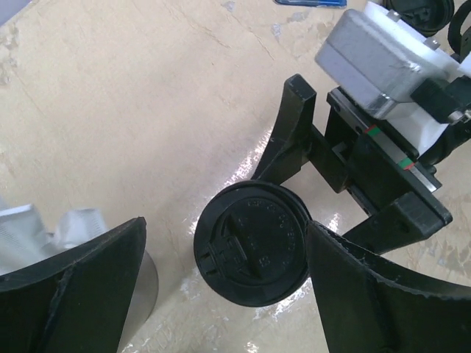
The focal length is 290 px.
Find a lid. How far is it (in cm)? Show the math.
Location: (250, 243)
Opposite edges: (249, 306), (254, 181)
Size in pixels = √((254 - 249)² + (306 - 181)²) = 125 px
True size ≈ 8.4 cm
Depth = focal length × true size / size in pixels = 290 × 8.4 / 125 = 19.5 cm
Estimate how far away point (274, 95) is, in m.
0.354
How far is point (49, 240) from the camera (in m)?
0.106
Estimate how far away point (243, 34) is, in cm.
36.6
